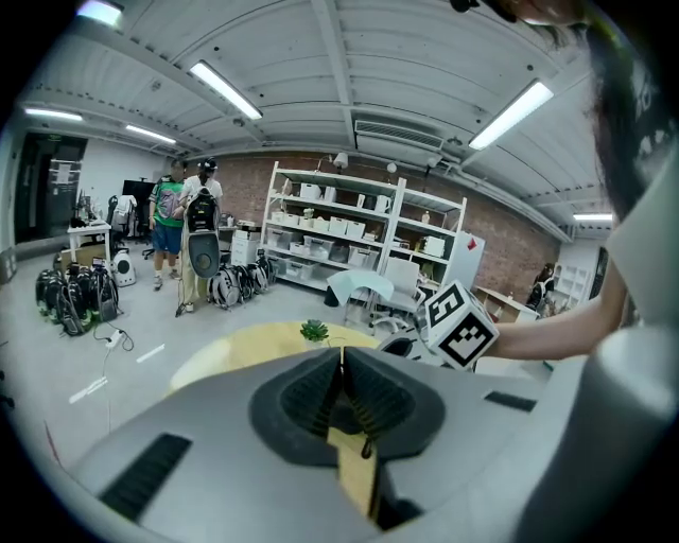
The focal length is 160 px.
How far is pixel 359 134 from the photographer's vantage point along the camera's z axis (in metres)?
1.958

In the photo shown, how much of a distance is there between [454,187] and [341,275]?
2695 millimetres

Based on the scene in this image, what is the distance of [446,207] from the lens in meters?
2.085

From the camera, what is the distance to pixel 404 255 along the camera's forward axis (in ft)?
7.926

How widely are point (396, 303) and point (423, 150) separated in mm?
2222

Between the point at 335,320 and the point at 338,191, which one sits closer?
the point at 335,320

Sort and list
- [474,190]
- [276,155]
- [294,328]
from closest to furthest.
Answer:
[294,328]
[474,190]
[276,155]

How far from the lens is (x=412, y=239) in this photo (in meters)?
2.543

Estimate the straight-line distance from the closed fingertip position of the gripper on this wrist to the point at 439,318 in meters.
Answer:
0.125

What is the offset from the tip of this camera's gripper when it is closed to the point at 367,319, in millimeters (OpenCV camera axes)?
(358, 621, 1945)

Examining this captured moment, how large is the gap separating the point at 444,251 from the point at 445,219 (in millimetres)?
702

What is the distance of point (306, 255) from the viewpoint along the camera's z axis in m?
2.296

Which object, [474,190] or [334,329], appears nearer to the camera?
[334,329]

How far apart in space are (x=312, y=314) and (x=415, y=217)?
2.274 meters

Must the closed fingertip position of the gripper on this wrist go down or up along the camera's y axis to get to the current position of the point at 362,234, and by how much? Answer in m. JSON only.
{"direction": "up", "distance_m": 0.549}

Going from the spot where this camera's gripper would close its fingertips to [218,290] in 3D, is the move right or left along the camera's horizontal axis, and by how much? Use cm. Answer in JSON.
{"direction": "left", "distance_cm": 130.8}

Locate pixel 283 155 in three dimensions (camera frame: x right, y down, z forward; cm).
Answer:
(-112.7, -228.6, 271.7)

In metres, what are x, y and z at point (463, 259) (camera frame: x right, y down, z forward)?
(1.845, -0.148, 2.058)

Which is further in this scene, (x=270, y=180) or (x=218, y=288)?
(x=270, y=180)

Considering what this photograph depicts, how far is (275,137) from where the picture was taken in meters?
2.670

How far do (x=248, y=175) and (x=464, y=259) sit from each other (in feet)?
14.182

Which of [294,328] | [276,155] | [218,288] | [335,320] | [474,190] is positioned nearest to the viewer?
[294,328]

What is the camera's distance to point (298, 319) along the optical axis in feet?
5.767

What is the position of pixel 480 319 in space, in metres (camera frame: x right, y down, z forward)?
(0.144, 0.052, 0.130)

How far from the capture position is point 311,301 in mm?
2264

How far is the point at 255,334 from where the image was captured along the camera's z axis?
1.318ft

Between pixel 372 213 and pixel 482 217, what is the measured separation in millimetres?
2257
